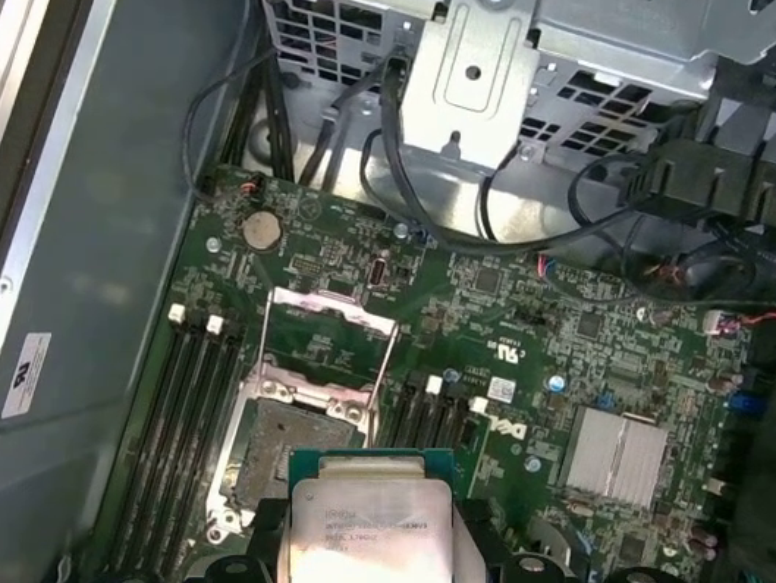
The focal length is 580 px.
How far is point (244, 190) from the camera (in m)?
0.312
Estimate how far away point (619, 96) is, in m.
0.252
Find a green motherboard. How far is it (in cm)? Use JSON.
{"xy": [580, 413], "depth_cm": 29.9}
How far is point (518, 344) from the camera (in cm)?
30.8
